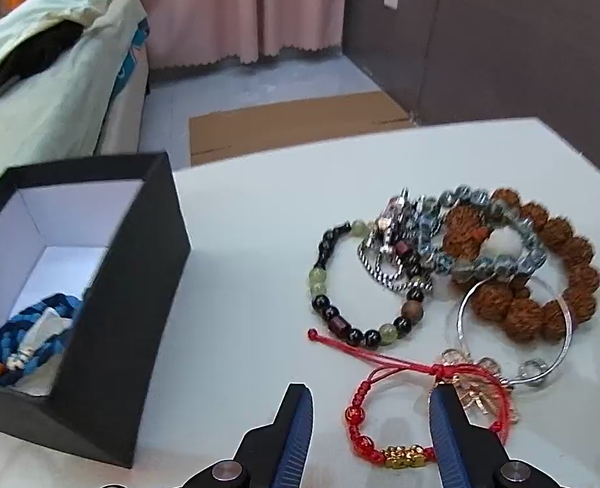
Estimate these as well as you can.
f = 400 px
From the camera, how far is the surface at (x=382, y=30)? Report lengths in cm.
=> 121.7 cm, roughly.
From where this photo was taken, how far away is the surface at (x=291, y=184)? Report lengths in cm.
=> The depth is 23.4 cm.
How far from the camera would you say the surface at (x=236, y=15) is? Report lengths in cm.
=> The camera is 131.5 cm from the surface at (x=236, y=15).
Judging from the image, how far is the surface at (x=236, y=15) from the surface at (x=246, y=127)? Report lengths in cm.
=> Somewhere around 53.9 cm.
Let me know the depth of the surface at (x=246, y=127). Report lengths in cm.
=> Maybe 115.7 cm.
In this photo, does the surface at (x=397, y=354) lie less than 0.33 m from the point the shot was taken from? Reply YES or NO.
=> YES.
